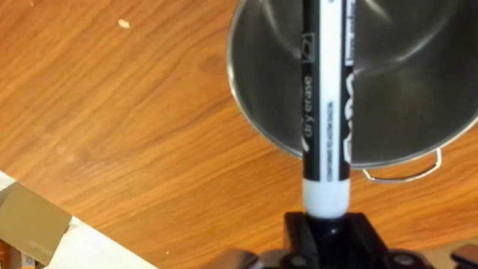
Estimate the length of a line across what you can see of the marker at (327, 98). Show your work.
Physical size: about 1.7 cm
Edges: (302, 98), (352, 98)
Size in the image = 352 - 302 = 50 px
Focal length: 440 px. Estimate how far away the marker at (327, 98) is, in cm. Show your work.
Distance = focal length * physical size / size in the image = 440 * 1.7 / 50 = 15.0 cm
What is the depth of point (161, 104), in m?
0.274
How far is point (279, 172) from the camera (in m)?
0.306
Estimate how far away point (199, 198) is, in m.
0.344
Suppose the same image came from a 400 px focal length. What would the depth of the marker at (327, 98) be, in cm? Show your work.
Distance = focal length * physical size / size in the image = 400 * 1.7 / 50 = 13.6 cm
